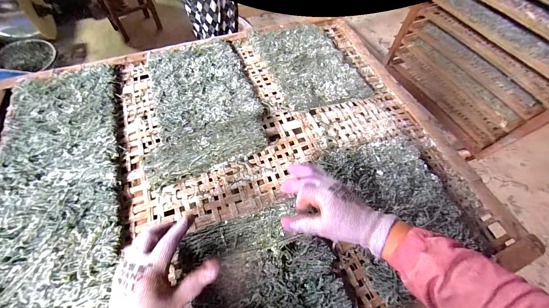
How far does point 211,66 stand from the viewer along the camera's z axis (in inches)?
23.24

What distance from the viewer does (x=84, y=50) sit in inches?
81.46

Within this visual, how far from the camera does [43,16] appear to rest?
181.6 centimetres

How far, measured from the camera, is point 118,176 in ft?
1.387

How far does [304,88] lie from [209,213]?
34.4 cm

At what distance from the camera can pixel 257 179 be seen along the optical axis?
0.442m

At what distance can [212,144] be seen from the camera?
42.2 cm

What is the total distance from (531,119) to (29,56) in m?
3.269

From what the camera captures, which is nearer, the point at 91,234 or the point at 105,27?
the point at 91,234

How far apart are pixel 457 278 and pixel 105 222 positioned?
0.483m

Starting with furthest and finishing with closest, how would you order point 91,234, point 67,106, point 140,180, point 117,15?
point 117,15
point 67,106
point 140,180
point 91,234

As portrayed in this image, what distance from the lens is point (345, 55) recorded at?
0.674m

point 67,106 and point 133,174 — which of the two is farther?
point 67,106

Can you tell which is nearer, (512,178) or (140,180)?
(140,180)

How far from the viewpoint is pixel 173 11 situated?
2172 mm

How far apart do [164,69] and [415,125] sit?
2.088 feet

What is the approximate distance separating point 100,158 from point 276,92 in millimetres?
388

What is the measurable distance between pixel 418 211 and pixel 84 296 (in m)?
0.543

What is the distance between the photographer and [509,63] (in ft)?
3.804

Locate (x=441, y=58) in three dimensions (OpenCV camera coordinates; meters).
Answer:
(1.056, -0.609, 1.462)

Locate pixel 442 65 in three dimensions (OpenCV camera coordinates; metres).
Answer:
(1.069, -0.563, 1.468)

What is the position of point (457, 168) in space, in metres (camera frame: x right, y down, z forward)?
(0.406, 0.033, 0.512)

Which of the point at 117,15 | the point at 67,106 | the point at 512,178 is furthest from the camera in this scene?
the point at 117,15
